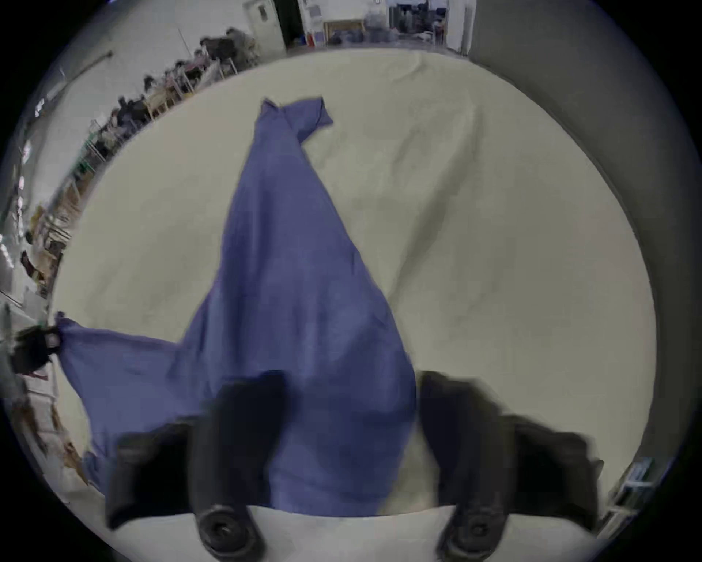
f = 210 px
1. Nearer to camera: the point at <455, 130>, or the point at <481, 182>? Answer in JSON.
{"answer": "point at <481, 182>"}
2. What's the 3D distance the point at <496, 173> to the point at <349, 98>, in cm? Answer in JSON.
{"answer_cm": 23.8}
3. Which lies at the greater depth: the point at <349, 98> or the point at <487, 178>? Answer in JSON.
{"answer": "point at <349, 98>"}
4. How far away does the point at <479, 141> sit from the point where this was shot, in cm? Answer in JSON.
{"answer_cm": 18.3}
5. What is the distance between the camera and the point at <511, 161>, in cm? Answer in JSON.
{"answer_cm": 17.1}
